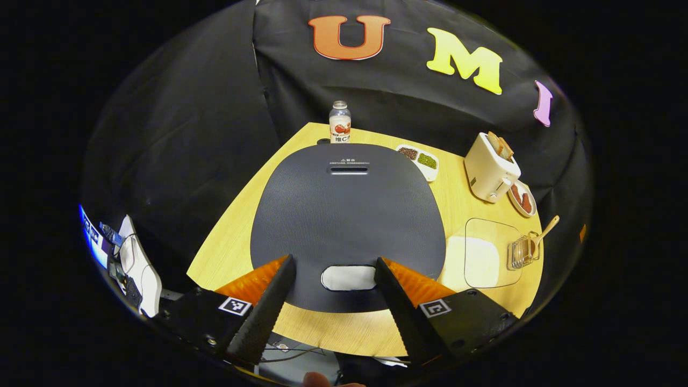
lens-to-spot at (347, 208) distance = 6.9 inches
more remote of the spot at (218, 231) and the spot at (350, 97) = the spot at (350, 97)
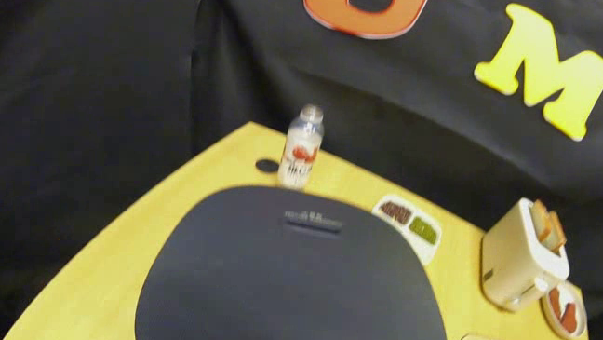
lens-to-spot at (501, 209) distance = 26.2 inches
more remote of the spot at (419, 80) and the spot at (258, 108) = the spot at (258, 108)
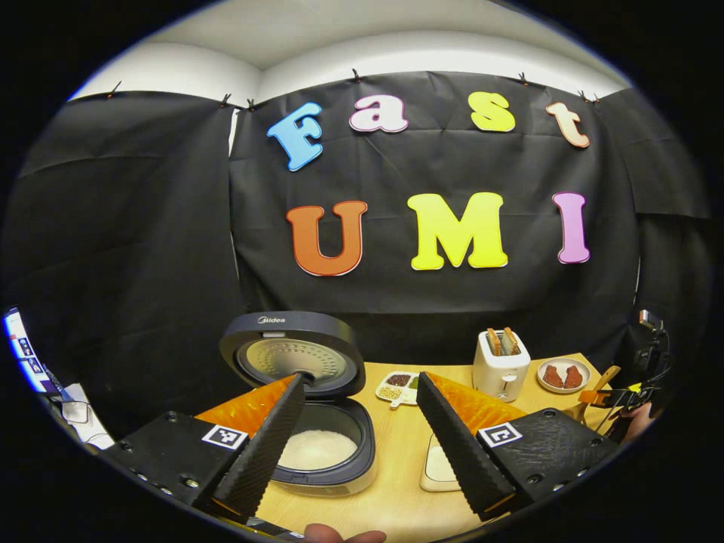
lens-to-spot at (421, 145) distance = 29.3 inches
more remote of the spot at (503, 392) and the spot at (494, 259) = the spot at (494, 259)
